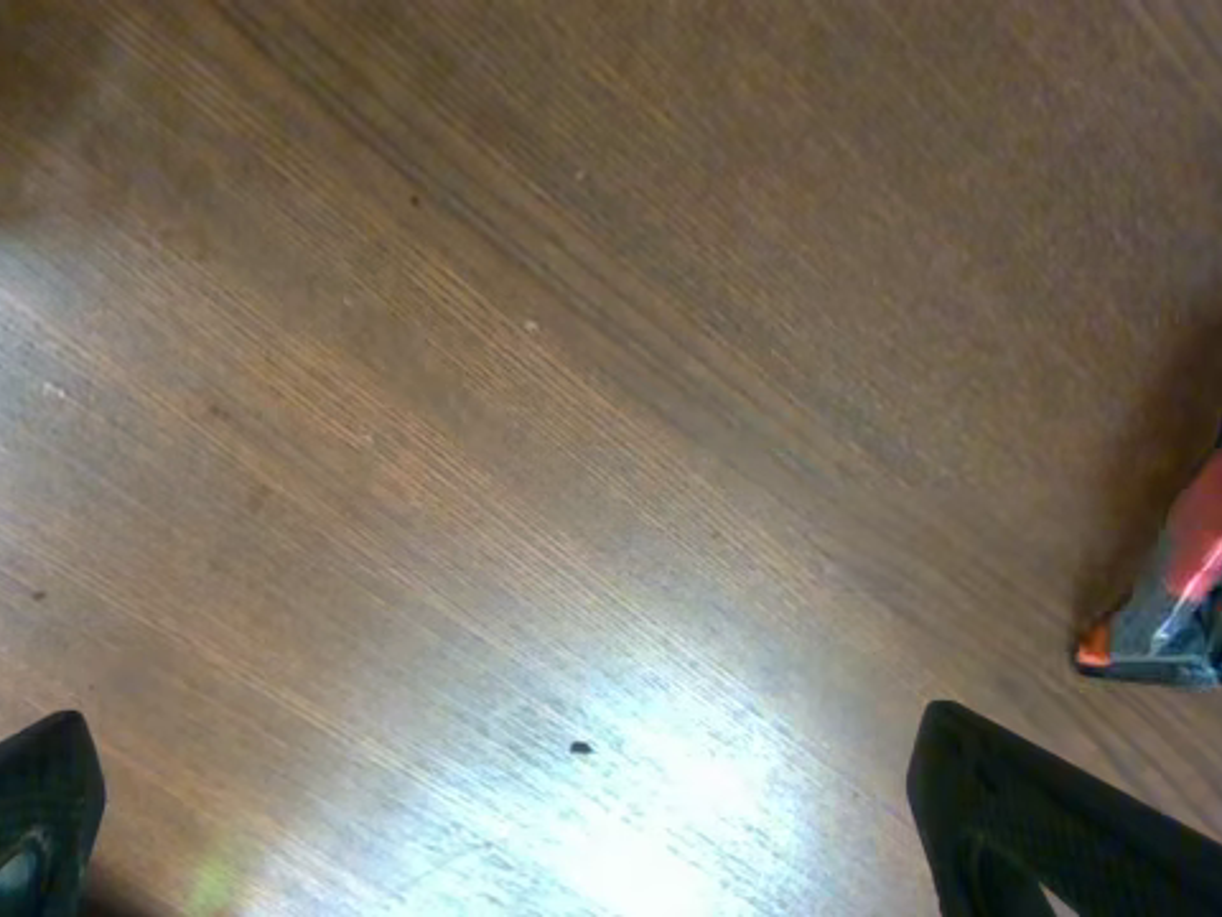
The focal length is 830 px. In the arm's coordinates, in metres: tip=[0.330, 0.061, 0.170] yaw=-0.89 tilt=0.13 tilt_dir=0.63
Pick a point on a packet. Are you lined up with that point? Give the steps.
Packet: pixel (1220, 546)
Going straight down, the gripper lands at: (507, 382)
Error right in the image ≈ 0.227 m
Error up in the image ≈ -0.045 m
Image right, in the arm's axes = (cos(yaw), sin(yaw)) = (cos(-0.89), sin(-0.89)) = (0.629, -0.777)
Image up, in the arm's axes = (-sin(yaw), cos(yaw)) = (0.777, 0.629)
Move = error right × image right + error up × image up = 0.227 × (0.629, -0.777) + (-0.045) × (0.777, 0.629) = (0.108, -0.205) m
Target = tip + move = (0.330, 0.061) + (0.108, -0.205) = (0.438, -0.144) m
Distance to move = √(0.108² + (-0.205)²) = 0.232 m
Lined up (within 0.02 m)? 0.232 ≥ 0.02, so no
